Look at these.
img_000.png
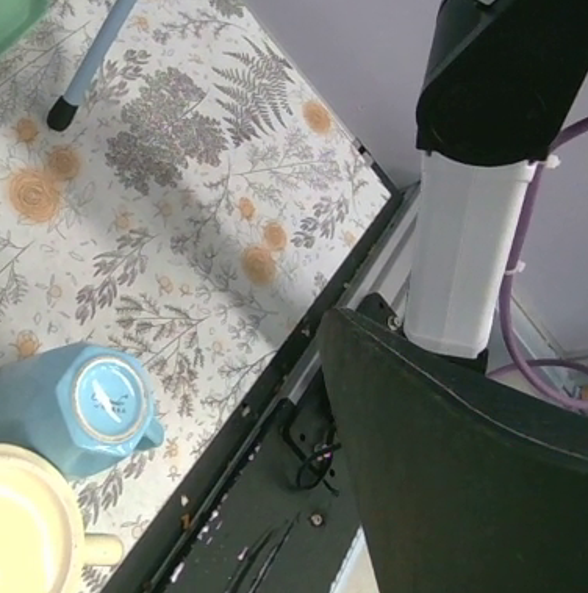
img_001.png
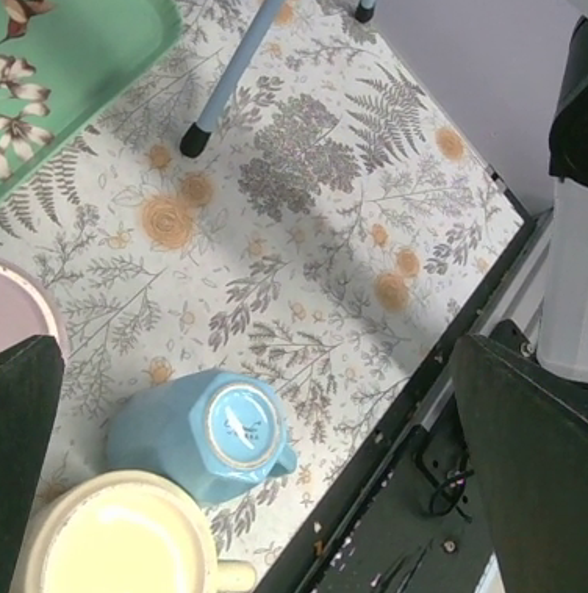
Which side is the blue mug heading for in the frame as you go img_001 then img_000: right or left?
Left.

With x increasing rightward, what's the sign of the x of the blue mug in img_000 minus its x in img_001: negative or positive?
Negative.

